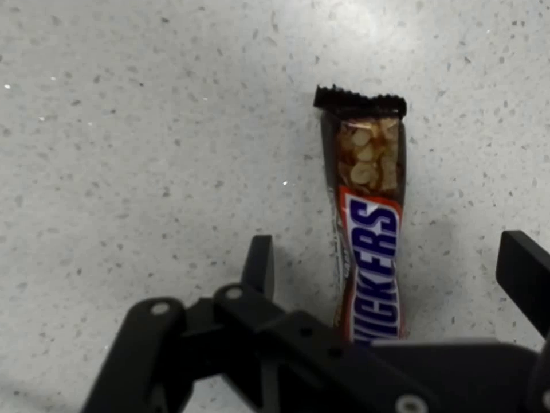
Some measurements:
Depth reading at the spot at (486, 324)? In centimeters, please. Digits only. 19.5
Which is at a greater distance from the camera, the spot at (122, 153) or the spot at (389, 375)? spot at (122, 153)
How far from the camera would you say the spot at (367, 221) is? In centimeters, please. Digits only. 15.0
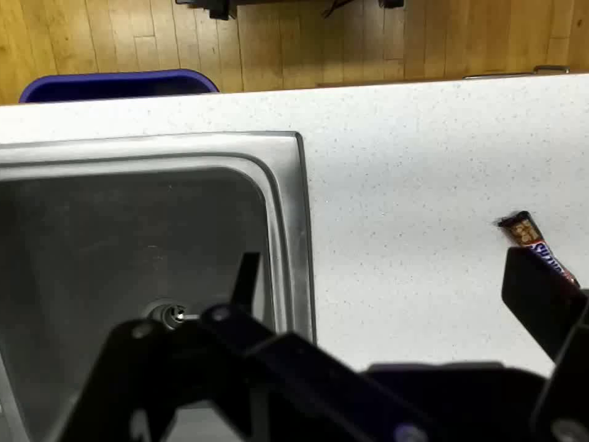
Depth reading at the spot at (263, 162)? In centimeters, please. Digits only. 49.4
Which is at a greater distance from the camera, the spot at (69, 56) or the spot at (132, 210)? spot at (69, 56)
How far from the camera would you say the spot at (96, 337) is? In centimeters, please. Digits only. 72.1
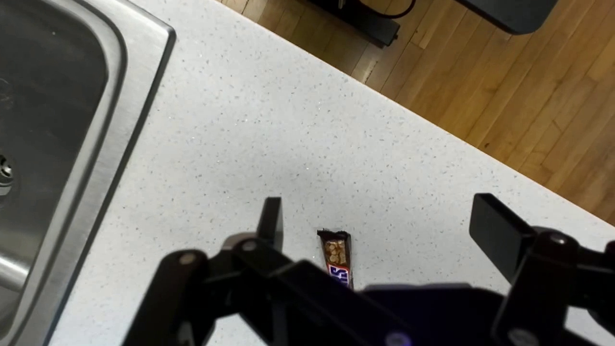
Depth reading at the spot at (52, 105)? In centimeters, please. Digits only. 48.5
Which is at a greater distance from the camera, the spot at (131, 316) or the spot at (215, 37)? spot at (131, 316)
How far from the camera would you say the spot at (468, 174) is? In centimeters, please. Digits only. 37.7
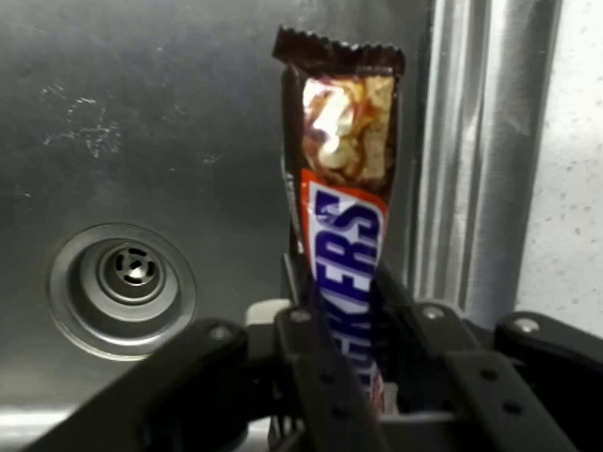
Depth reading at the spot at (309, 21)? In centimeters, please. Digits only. 35.8
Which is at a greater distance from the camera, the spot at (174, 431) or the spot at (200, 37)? spot at (200, 37)
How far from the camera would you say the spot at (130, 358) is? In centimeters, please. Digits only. 44.0
